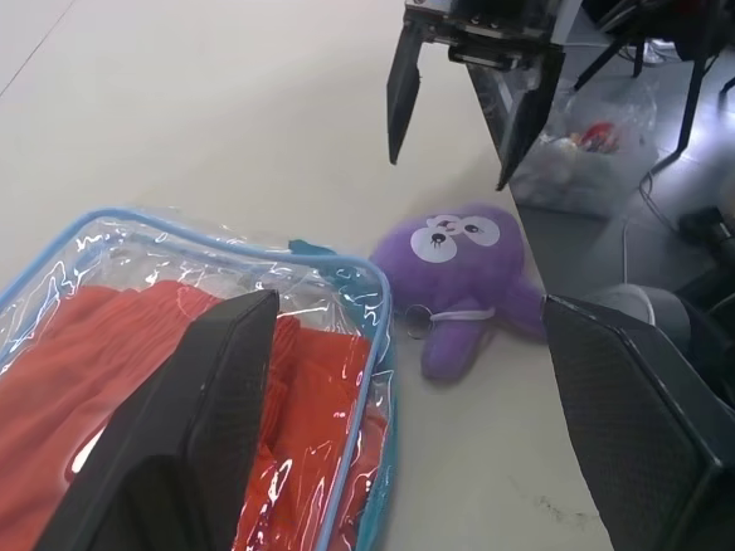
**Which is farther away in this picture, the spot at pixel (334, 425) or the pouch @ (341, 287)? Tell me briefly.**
The more distant is the pouch @ (341, 287).

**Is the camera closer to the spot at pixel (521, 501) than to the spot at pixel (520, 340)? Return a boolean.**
True

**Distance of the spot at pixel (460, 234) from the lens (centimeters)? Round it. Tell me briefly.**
Roughly 28 cm.

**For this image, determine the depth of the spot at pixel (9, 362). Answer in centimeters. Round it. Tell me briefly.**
26 cm or so.

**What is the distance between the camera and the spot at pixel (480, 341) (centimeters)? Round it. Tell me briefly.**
The spot at pixel (480, 341) sits about 27 cm away.

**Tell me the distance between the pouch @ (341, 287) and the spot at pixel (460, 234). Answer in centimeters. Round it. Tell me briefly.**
Straight line: 7 cm.

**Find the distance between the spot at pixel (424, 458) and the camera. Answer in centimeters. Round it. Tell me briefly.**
Roughly 23 cm from the viewpoint.

